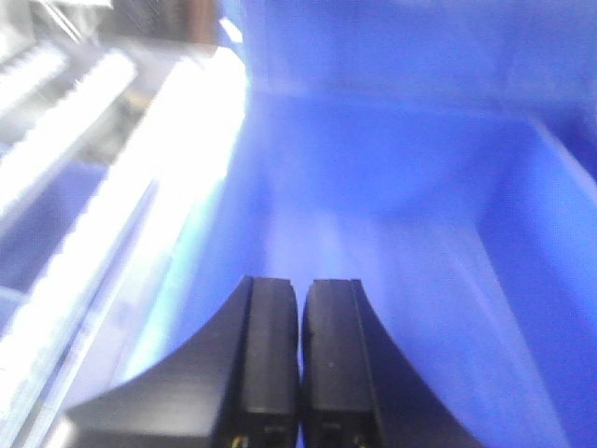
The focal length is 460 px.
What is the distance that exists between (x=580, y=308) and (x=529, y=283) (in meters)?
0.080

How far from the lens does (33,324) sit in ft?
1.512

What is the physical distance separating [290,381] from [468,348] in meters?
0.441

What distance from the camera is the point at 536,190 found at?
1.623 feet

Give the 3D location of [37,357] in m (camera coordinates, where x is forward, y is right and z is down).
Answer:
(0.441, -0.235, 0.146)

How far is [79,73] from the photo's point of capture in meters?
1.060

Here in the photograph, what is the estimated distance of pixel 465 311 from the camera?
0.509 m

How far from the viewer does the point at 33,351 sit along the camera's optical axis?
442 mm

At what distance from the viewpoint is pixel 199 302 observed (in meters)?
0.319

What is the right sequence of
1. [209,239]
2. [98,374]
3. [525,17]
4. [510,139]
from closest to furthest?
[209,239] → [98,374] → [525,17] → [510,139]

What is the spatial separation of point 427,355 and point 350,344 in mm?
413

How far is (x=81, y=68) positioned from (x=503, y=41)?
89.5 centimetres

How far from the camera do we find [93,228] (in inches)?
23.08

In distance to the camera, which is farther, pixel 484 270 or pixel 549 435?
pixel 484 270

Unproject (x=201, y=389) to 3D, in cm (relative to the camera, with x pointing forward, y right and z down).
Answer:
(7.3, -1.3, 2.9)

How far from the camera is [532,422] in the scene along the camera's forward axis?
0.411 metres

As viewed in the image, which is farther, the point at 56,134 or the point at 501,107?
the point at 56,134

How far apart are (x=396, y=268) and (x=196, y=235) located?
12.05 inches

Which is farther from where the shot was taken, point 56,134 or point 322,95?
point 56,134

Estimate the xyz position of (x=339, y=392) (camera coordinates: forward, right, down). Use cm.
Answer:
(7.9, 0.9, 3.2)

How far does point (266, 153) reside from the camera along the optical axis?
22.83 inches

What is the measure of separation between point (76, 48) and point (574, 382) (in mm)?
1086

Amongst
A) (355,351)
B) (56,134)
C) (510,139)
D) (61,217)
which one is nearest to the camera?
(355,351)
